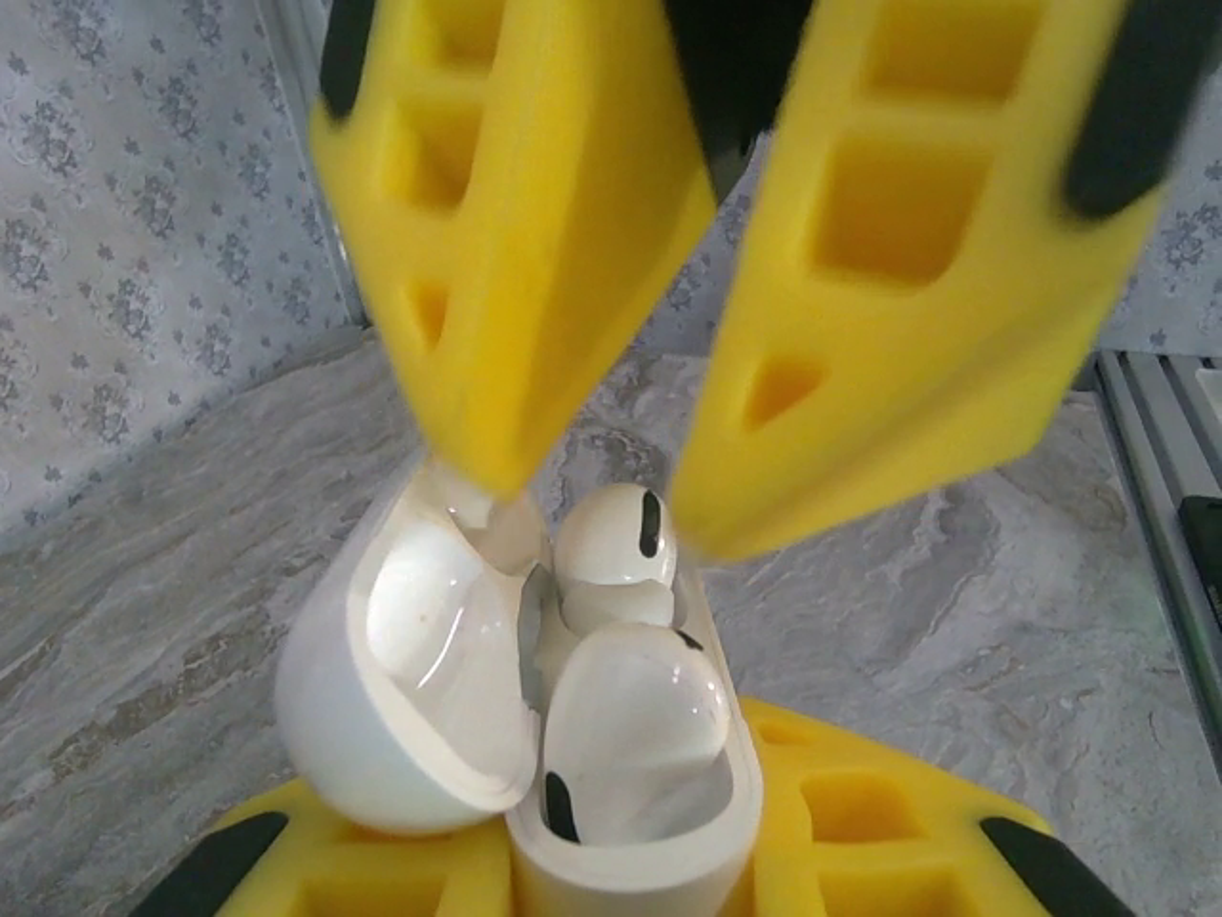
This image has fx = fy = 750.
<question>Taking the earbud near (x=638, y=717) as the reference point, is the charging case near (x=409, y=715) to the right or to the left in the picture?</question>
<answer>left</answer>
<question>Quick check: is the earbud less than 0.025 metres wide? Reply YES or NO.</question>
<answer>YES.</answer>
